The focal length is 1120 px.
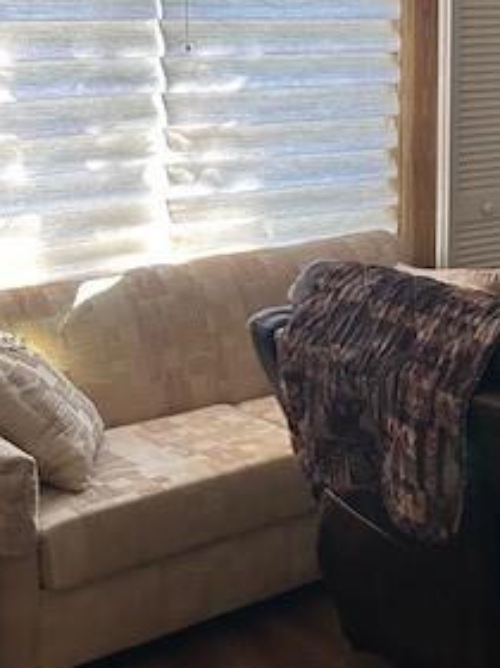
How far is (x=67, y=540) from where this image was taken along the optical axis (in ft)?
8.79

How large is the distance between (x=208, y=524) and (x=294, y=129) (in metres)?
1.59

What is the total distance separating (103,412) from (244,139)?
3.53ft

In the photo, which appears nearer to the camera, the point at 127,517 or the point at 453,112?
the point at 127,517

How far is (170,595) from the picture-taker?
292 cm

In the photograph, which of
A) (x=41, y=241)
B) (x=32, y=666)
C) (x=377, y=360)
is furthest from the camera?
(x=41, y=241)

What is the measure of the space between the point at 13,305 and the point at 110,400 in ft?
1.31

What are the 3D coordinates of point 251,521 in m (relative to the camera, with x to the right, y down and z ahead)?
(0.00, 0.50, 3.00)

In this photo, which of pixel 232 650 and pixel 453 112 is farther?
pixel 453 112

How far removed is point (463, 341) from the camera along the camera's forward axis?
1940mm

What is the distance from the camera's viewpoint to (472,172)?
160 inches

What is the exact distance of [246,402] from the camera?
3571 mm

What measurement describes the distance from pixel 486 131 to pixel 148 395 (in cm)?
164

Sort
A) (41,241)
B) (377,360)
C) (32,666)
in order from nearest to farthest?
(377,360) < (32,666) < (41,241)

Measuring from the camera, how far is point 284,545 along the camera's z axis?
3.11 meters

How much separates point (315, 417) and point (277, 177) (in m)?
1.79

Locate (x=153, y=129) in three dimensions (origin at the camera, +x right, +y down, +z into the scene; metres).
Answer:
(-0.31, -0.66, 3.62)

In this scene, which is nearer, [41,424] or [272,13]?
[41,424]

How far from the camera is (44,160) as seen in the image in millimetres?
3408

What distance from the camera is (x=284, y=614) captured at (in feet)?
10.3

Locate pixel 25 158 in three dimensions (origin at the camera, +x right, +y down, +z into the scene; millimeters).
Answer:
(-663, -521, 3372)

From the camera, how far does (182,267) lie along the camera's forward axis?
360 cm

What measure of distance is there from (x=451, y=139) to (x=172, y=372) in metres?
1.36
